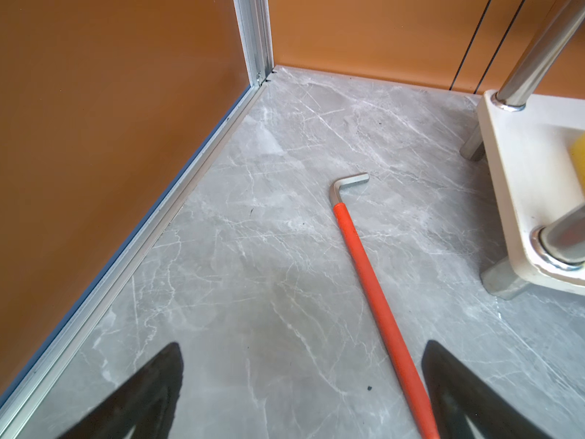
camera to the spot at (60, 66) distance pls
approx. 19.6 centimeters
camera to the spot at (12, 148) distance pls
approx. 18.2 centimeters
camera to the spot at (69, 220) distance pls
approx. 22.6 centimeters
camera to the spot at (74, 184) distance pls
approx. 22.3 centimeters
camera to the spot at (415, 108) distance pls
approx. 34.6 centimeters
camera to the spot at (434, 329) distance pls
approx. 19.2 centimeters
